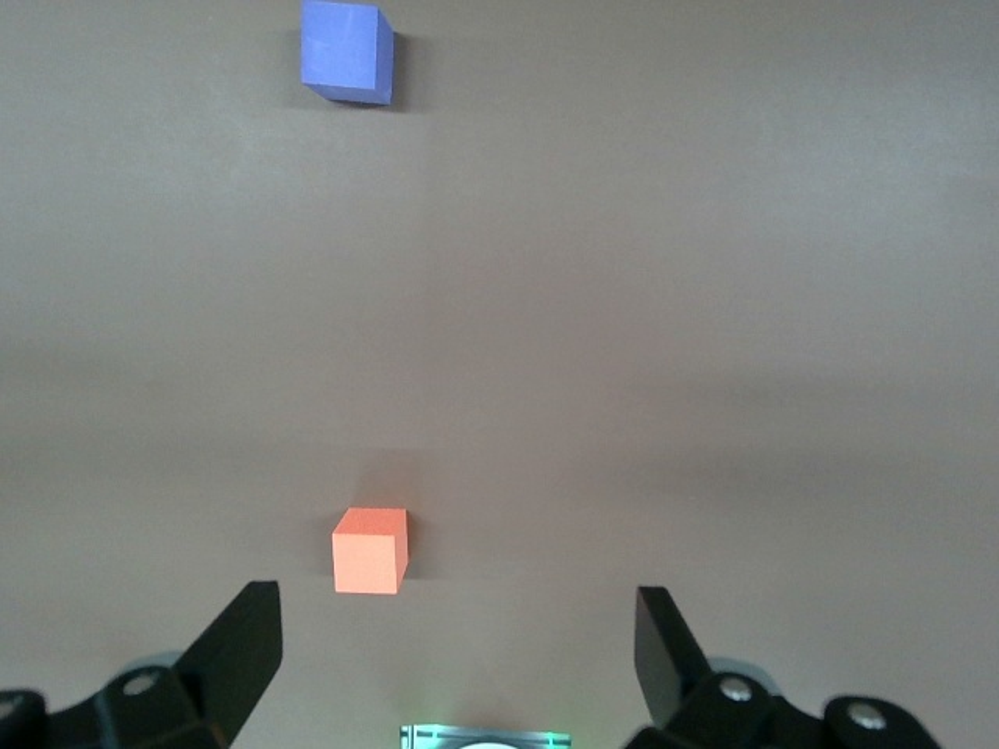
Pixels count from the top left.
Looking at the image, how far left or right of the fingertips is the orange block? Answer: Left: 112 millimeters
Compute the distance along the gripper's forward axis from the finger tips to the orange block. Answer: 393 millimeters
